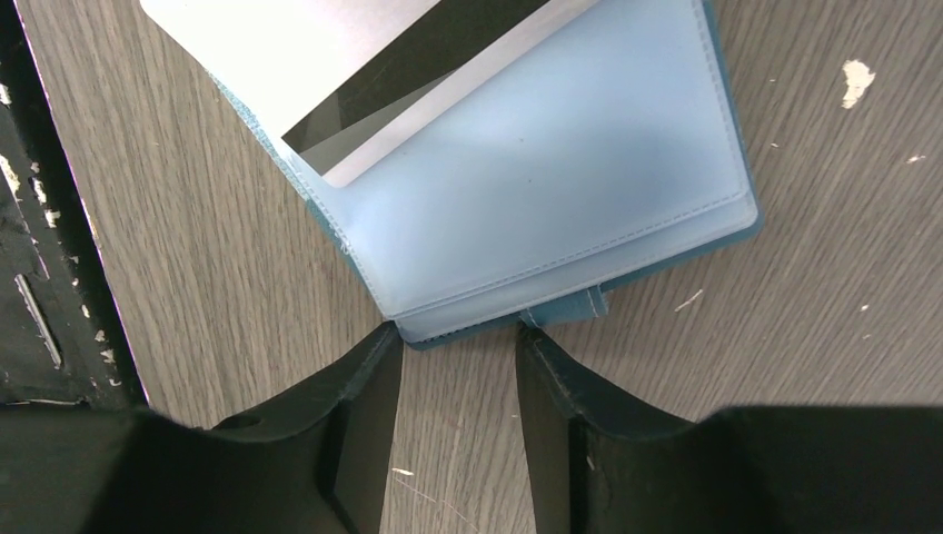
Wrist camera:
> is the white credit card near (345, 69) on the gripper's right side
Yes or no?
no
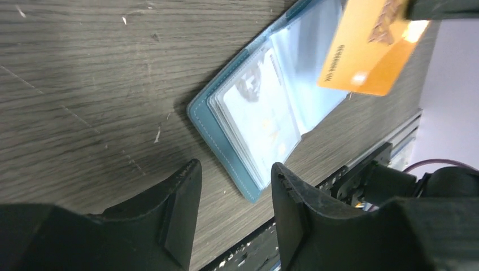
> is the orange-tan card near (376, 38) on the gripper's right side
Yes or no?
yes
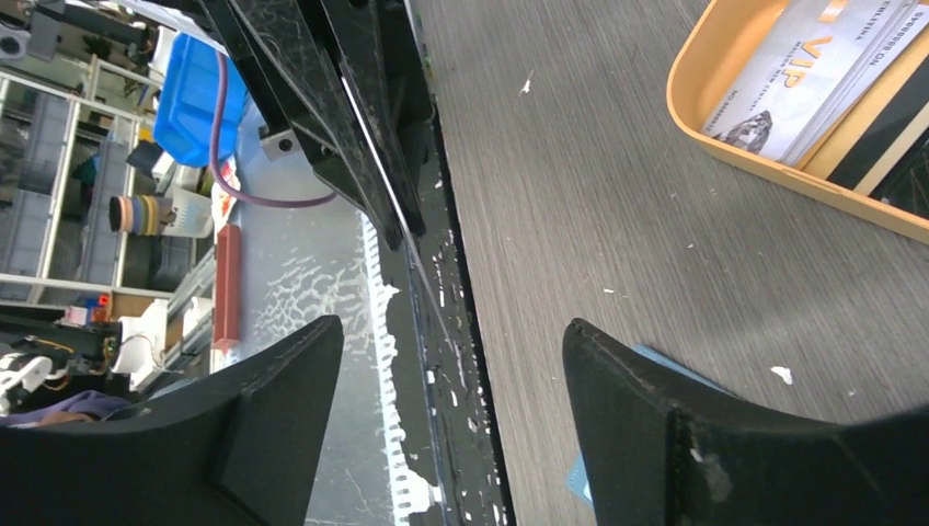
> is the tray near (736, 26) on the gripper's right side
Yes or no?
yes
